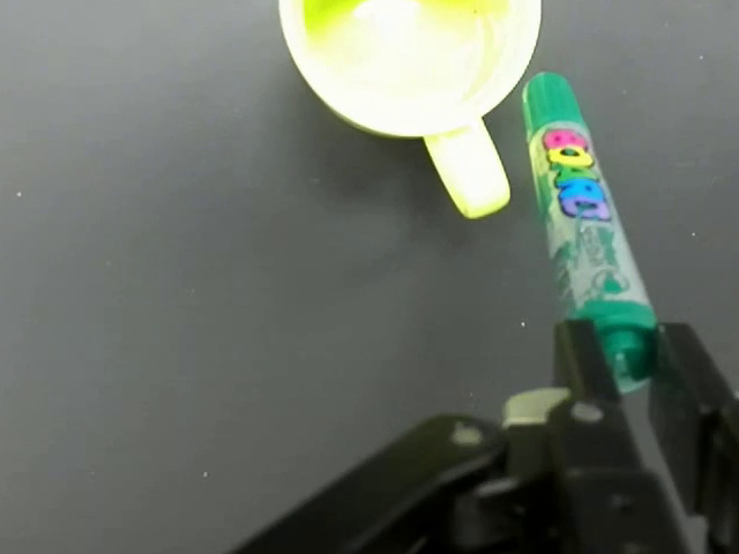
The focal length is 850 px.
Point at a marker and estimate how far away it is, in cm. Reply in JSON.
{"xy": [598, 282], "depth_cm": 17.8}
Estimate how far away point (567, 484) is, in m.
0.104
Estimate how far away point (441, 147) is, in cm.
30.8
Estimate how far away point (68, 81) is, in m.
0.356
